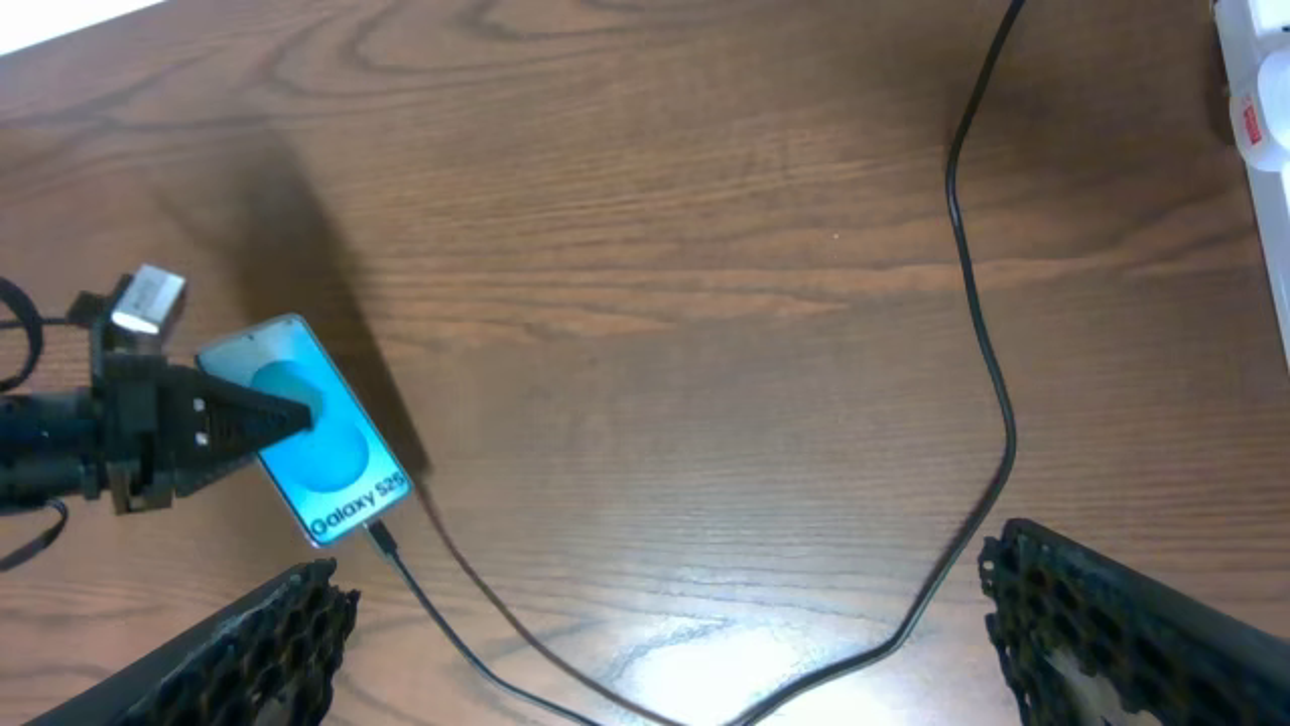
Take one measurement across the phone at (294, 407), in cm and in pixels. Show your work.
Actual span: about 14.4 cm
Edges: (246, 331), (366, 520)
Span in the image = sqrt((366 - 246)^2 + (520 - 331)^2) = 224 px
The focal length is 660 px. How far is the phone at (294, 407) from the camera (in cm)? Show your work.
Depth = focal length * actual span / span in the image = 660 * 14.4 / 224 = 42.4 cm
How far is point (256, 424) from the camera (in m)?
0.377
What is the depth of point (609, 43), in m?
0.448
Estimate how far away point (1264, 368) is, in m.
0.320
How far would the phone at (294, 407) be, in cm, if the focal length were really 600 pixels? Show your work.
Depth = focal length * actual span / span in the image = 600 * 14.4 / 224 = 38.6 cm
